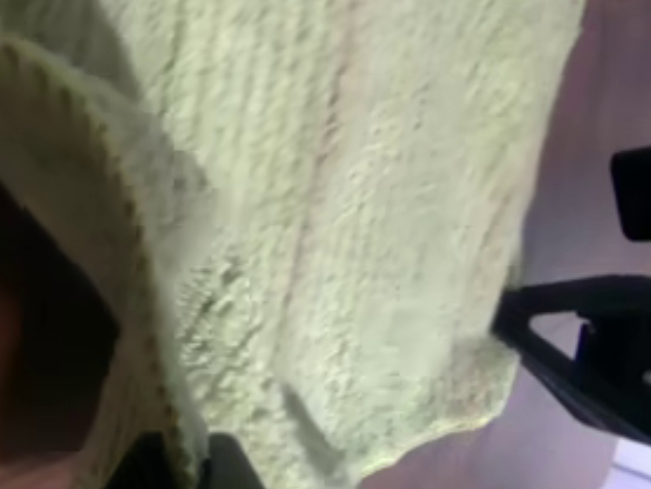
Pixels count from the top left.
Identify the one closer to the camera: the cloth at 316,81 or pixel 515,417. the cloth at 316,81
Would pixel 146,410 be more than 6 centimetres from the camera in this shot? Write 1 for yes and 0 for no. 1
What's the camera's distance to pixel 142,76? 11.8 centimetres
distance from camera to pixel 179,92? 12.7 centimetres
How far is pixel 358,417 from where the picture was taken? 23.2 centimetres
